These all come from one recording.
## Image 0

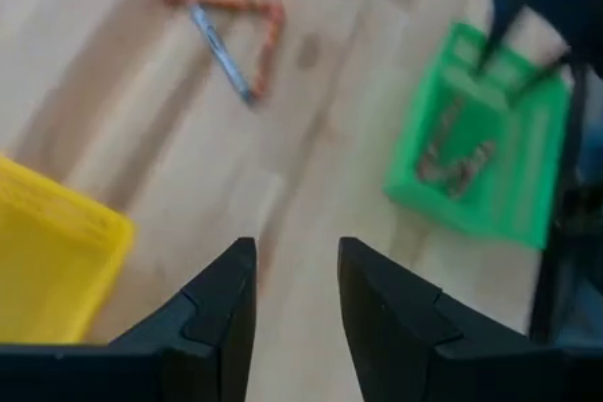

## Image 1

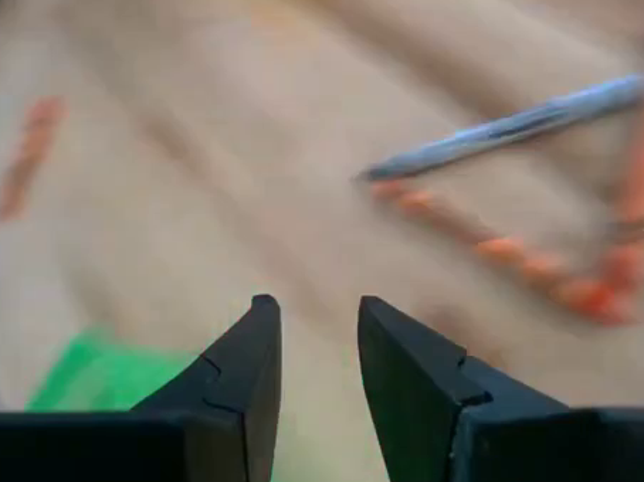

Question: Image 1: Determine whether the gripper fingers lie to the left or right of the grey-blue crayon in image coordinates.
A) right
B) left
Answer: B

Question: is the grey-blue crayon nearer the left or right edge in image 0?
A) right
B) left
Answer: B

